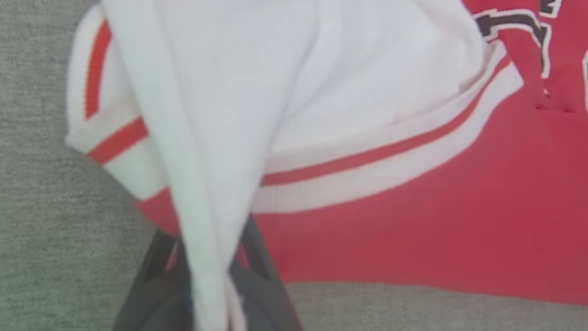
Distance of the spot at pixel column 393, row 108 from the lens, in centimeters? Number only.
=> 11.2
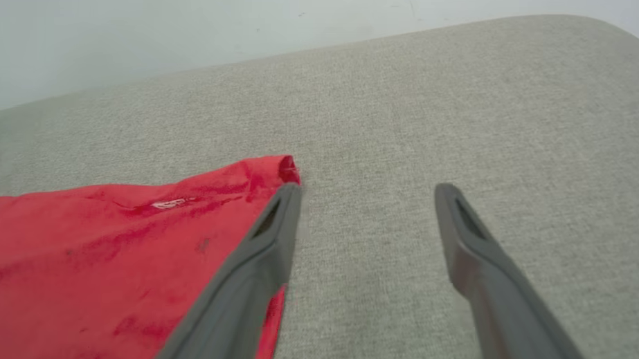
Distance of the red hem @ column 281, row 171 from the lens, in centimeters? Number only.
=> 19.8
